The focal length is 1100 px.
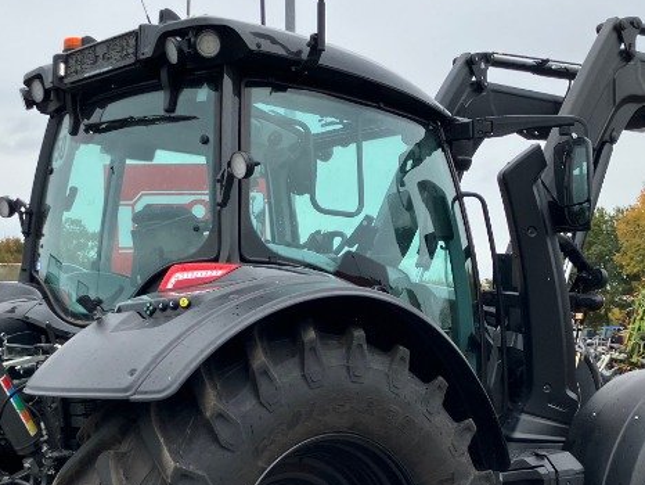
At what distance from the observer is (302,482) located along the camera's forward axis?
3.45 m

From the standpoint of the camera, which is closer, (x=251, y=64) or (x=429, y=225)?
(x=251, y=64)

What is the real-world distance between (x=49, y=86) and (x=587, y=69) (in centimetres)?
261

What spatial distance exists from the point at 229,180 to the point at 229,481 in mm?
1042

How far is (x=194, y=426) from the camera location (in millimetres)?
2968

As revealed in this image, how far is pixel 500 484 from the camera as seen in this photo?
4.00 m

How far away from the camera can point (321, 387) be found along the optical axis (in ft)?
10.4

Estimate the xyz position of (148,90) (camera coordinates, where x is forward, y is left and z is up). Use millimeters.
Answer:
(3941, 616, 533)

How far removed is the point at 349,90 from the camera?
4035 millimetres

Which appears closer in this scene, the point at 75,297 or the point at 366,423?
the point at 366,423

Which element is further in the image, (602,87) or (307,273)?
(602,87)

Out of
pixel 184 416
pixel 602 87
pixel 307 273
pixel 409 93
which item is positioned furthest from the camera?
pixel 602 87

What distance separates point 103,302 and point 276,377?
106 centimetres

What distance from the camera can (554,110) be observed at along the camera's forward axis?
5870 millimetres

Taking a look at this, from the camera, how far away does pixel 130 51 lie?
12.3 ft

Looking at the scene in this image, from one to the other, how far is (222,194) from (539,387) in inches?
74.2

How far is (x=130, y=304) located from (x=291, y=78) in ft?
3.41

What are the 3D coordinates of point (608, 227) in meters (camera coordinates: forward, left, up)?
(69.20, -17.91, 0.87)

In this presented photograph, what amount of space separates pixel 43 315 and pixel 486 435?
5.61 feet

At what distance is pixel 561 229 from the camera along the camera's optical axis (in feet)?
15.6

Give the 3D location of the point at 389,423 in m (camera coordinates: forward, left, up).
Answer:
(3.36, -0.21, -0.56)

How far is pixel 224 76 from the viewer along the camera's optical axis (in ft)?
12.0

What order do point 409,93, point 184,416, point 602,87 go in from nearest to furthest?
point 184,416
point 409,93
point 602,87
